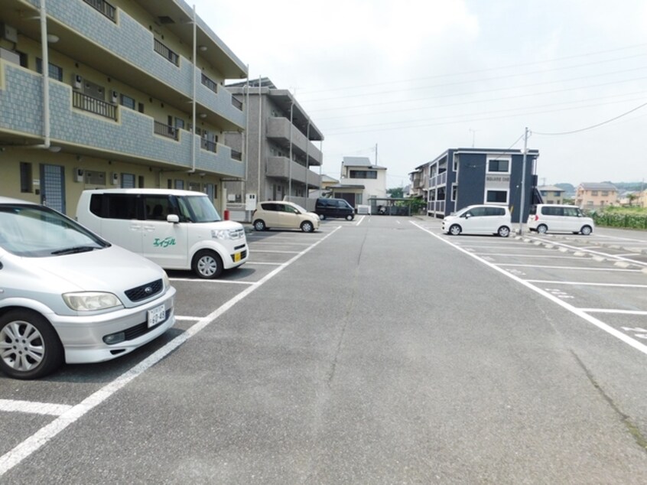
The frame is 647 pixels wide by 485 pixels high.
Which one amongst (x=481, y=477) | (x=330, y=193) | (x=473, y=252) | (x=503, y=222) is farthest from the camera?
(x=330, y=193)

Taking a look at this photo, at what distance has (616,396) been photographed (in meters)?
3.61

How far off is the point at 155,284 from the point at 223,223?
4.43 m

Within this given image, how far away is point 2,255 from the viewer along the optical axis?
374 centimetres

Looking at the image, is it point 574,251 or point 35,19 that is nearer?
point 35,19

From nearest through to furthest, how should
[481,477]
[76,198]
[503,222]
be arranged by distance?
[481,477], [76,198], [503,222]

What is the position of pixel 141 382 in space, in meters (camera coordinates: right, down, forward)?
(-1.59, 1.23, 3.69)

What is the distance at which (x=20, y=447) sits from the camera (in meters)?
2.70

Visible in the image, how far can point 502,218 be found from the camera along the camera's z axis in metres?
22.5

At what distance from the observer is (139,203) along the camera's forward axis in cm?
852

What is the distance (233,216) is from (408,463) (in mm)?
24017

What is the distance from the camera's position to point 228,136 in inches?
1141

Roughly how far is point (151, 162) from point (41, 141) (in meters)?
5.35

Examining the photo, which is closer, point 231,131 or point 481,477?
point 481,477

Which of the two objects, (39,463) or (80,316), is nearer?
(39,463)

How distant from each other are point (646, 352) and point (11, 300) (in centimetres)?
640

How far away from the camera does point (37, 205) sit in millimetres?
4840

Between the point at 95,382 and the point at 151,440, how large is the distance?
1.21 m

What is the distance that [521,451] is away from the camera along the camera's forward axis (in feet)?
9.10

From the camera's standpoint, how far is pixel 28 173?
10641 millimetres

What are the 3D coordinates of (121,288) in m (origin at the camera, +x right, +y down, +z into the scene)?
(-1.87, 0.43, 3.92)

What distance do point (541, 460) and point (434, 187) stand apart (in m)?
50.5

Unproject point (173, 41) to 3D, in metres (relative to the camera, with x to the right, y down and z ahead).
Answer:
(-6.22, -8.35, 17.59)
